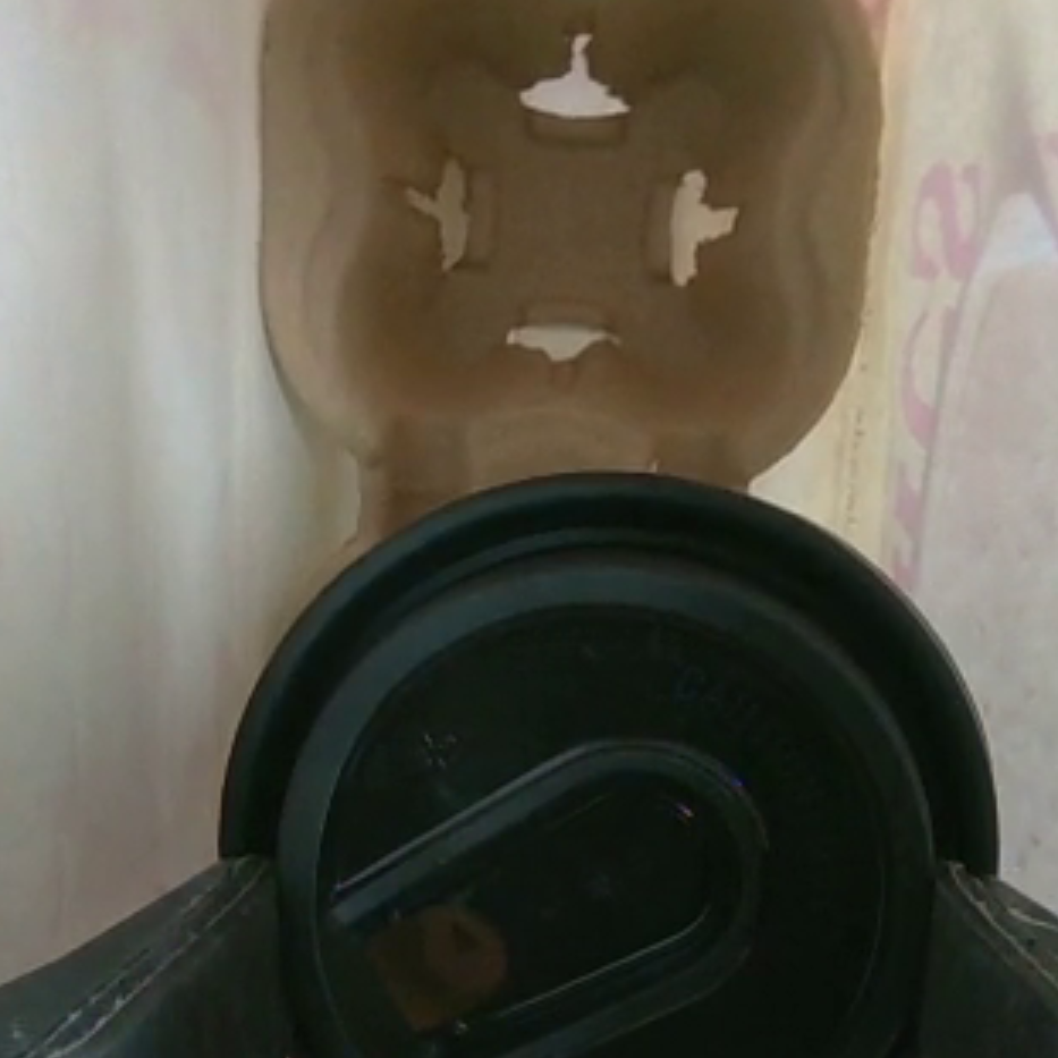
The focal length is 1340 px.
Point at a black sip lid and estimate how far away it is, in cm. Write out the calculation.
Position in the image: (610, 770)
Edges: (287, 958), (973, 715)
Size in the image = sqrt((973 - 287)^2 + (958 - 715)^2) = 728 px
Physical size ≈ 7.7 cm
Distance = focal length * physical size / size in the image = 1340 * 7.7 / 728 = 14.2 cm
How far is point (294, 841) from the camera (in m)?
0.14
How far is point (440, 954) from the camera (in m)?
0.14
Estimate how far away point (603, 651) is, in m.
0.14
